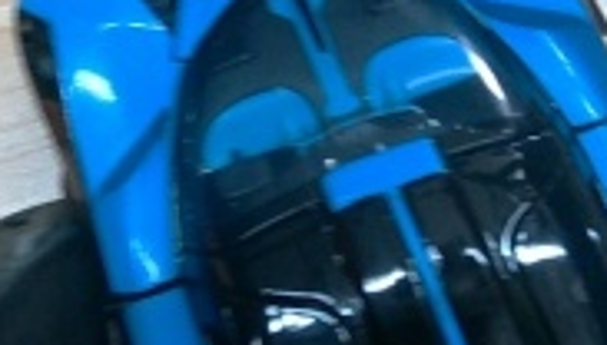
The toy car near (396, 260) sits 6.7 centimetres from the camera.
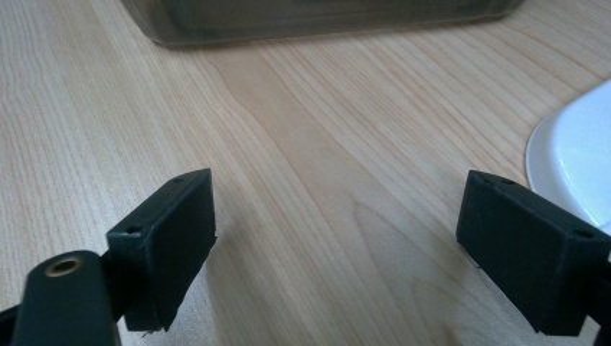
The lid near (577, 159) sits 10.4 centimetres from the camera.
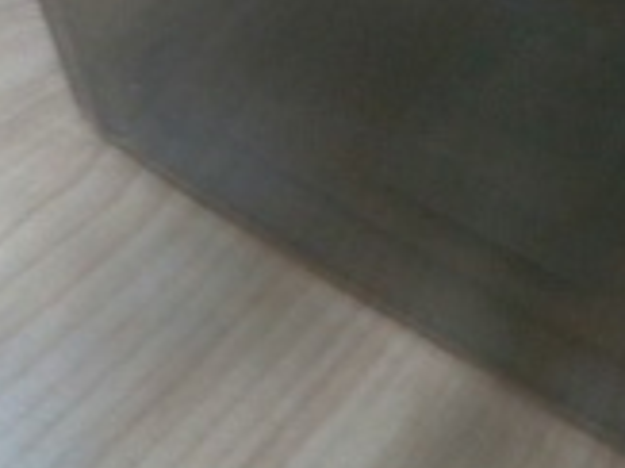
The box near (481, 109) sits 10.3 centimetres from the camera.
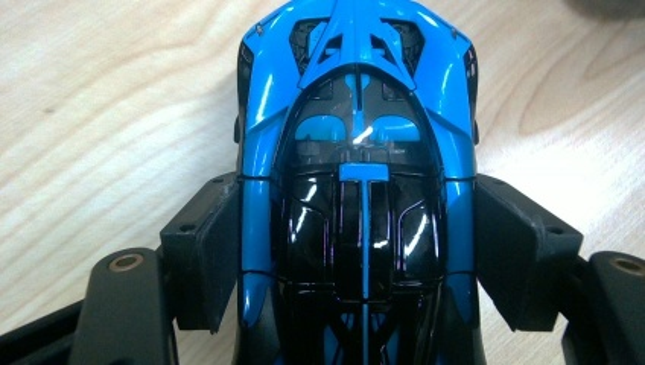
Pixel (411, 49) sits 8.1 centimetres from the camera.
